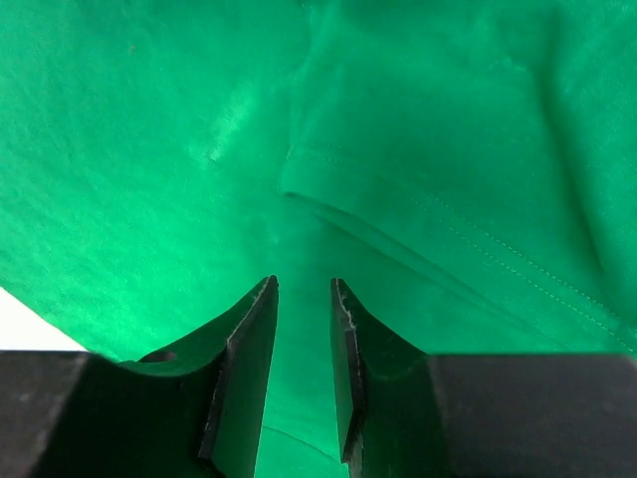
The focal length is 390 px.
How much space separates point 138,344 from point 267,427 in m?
0.09

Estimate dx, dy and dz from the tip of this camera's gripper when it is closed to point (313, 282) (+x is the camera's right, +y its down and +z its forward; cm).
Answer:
(0.4, 0.1, 3.6)

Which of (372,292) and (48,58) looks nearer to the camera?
(372,292)

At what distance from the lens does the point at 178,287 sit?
0.21m

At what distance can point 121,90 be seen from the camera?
0.653 feet

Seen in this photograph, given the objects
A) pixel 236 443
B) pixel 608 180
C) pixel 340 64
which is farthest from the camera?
pixel 340 64

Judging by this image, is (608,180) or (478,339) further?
(478,339)

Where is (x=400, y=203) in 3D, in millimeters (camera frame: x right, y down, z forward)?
(35, -17, 165)

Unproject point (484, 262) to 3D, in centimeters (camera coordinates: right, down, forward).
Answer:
(6.8, 0.7, 16.0)

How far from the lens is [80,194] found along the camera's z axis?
0.729ft

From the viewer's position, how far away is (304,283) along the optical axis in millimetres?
187

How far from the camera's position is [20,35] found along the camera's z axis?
21.3 cm

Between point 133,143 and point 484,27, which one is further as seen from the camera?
point 133,143

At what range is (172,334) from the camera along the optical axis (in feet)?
0.72

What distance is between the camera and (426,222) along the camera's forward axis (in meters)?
0.16

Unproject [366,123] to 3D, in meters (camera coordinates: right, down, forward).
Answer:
(0.020, -0.051, 0.163)

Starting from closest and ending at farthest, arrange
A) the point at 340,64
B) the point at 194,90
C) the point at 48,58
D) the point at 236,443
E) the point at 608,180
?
the point at 236,443 < the point at 608,180 < the point at 340,64 < the point at 194,90 < the point at 48,58

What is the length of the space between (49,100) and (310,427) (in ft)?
0.75

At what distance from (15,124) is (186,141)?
12.0cm

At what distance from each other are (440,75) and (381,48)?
26 millimetres

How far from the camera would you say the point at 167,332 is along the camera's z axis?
221 millimetres

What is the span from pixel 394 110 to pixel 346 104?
2.0cm

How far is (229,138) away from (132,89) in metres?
0.06

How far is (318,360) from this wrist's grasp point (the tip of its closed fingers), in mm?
60

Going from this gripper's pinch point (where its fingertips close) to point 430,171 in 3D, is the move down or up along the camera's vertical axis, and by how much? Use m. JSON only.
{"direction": "up", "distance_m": 0.046}

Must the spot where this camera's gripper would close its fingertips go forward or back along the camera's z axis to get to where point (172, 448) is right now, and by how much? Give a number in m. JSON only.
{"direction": "back", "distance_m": 0.097}

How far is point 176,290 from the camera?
213 millimetres
